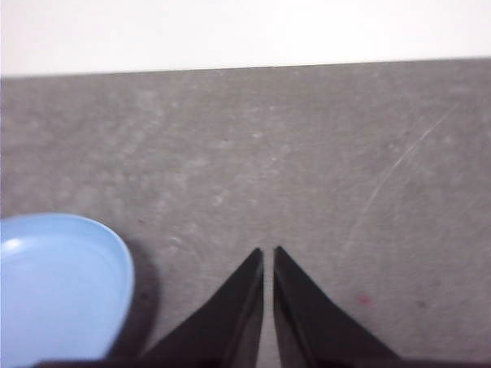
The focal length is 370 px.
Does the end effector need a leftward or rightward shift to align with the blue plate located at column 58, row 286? The blue plate located at column 58, row 286? left.
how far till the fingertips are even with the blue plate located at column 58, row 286 Around 12.8 cm forward.
